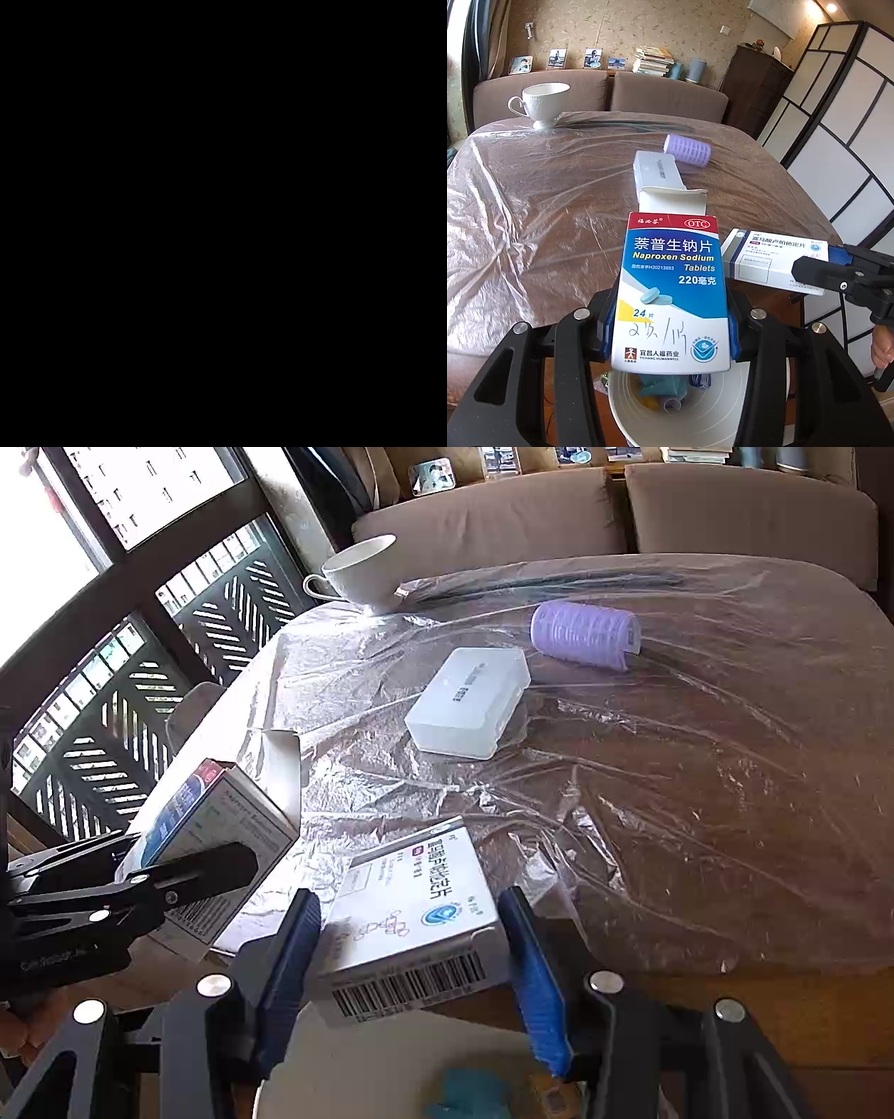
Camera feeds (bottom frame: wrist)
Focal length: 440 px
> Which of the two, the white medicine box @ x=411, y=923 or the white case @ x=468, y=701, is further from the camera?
That's the white case.
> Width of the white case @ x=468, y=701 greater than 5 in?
No
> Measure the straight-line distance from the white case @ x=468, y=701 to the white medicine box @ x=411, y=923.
Best guess: 0.179 m.
